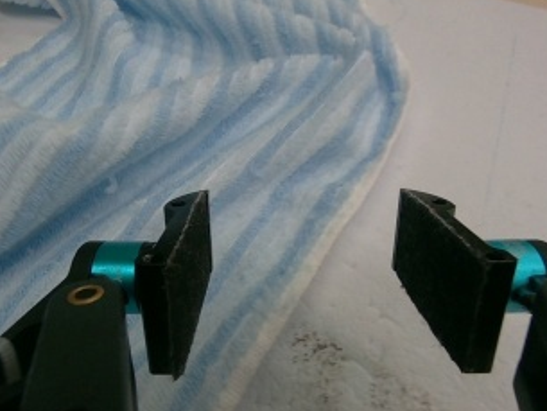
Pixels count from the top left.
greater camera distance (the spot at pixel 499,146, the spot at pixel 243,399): the spot at pixel 499,146
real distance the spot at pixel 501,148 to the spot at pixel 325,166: 3.2 in
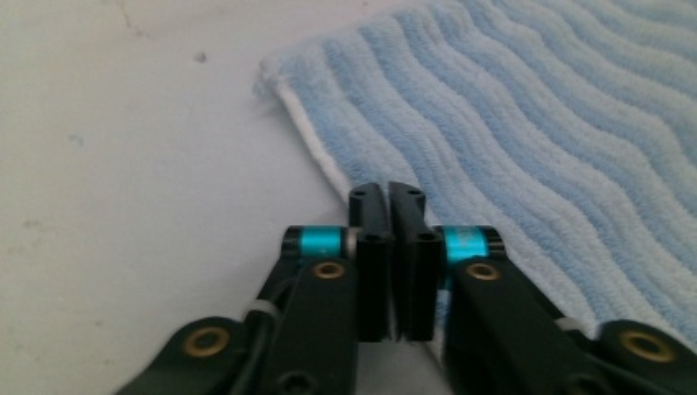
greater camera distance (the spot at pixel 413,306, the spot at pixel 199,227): the spot at pixel 199,227
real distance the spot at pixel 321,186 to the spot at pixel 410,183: 1.3 in
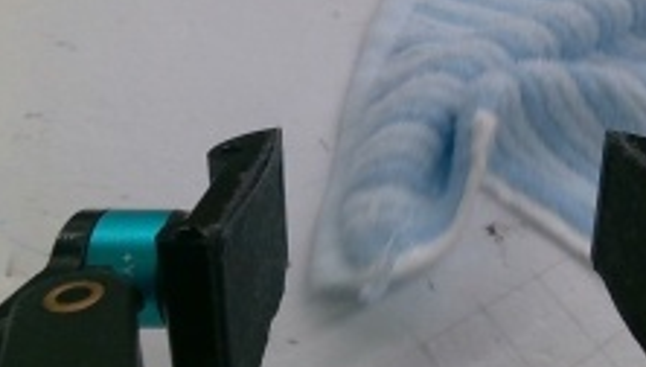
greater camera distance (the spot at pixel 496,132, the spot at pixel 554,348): the spot at pixel 496,132
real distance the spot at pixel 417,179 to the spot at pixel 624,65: 4.0 in
